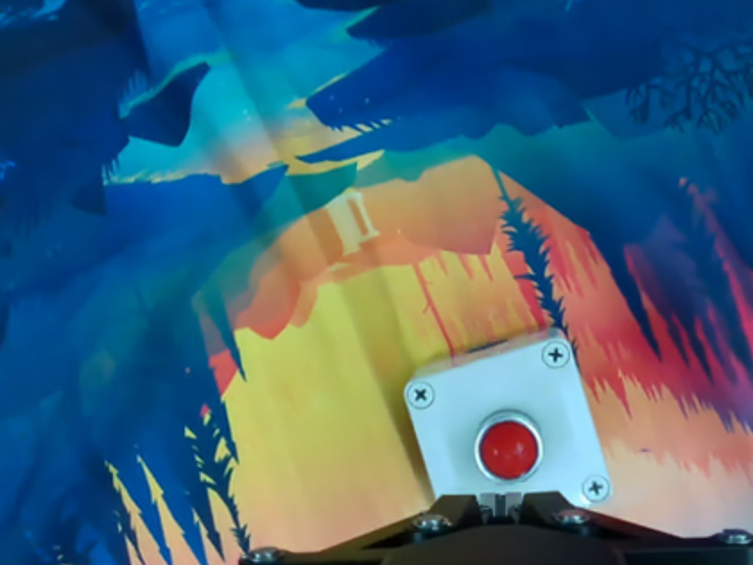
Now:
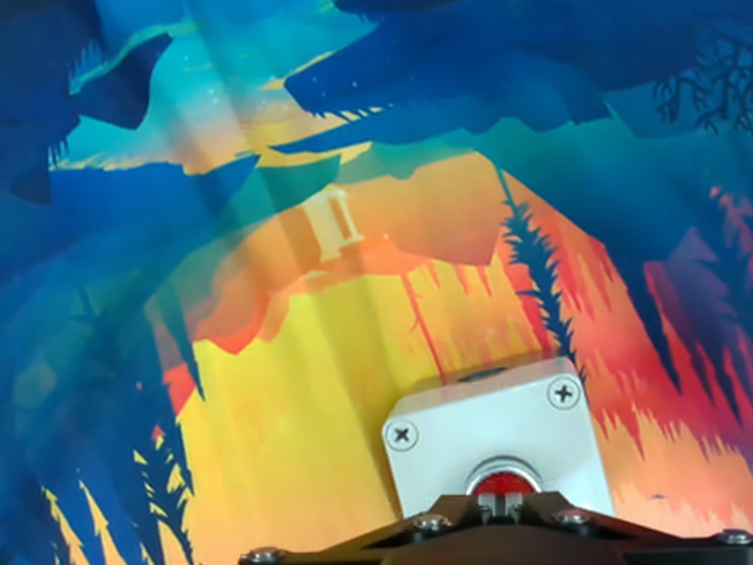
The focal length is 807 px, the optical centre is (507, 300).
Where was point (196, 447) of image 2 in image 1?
[239, 421]
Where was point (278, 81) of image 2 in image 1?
[301, 100]
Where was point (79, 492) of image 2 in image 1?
[137, 465]
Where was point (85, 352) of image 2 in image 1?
[140, 342]
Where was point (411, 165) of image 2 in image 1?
[418, 169]
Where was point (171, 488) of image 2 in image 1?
[218, 459]
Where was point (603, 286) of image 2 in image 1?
[589, 268]
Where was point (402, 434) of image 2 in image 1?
[421, 394]
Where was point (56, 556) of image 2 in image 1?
[119, 523]
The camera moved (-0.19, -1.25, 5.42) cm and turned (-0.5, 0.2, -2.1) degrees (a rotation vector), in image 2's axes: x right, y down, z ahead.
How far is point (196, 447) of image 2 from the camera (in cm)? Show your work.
In image 1: (239, 421)
Lens distortion: small
With the camera's turn undone = (239, 421) rotated by (0.5, -0.2, 2.1) degrees = (232, 404)
Disparity in y = 404 - 447 = -43 px
Pixels from centre = 404 - 300 = 104 px
Depth = (focal length * move down - pixels from centre * move ahead) / disparity = (807 * (-1.25) - 104 * 5.42) / (-43) = (-1008.75 - 563.68) / (-43) = -1572.43 / (-43) = 36.6 cm
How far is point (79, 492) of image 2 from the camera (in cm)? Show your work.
In image 1: (137, 465)
Lens distortion: small
With the camera's turn undone = (137, 465) rotated by (0.5, -0.2, 2.1) degrees = (129, 444)
Disparity in x = 129 - 79 = 50 px
Pixels from centre = 129 - 507 = -378 px
Depth = (focal length * move right - pixels from centre * move ahead) / disparity = (807 * (-0.19) - (-378) * 5.42) / 50 = (-153.33 - (-2048.76)) / 50 = 1895.43 / 50 = 37.9 cm
